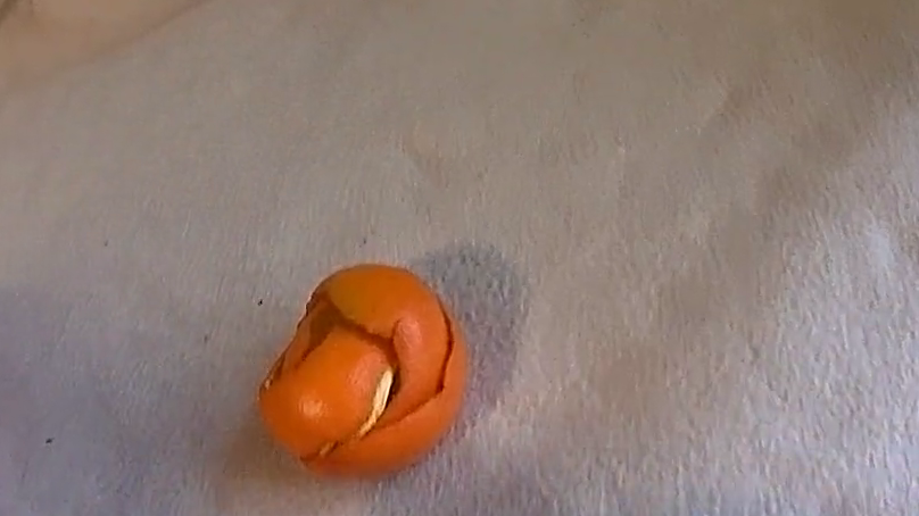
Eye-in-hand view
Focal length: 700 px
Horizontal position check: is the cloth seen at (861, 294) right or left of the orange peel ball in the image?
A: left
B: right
B
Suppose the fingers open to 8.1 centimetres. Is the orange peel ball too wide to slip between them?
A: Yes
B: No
B
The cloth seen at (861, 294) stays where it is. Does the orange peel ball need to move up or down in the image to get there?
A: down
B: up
B
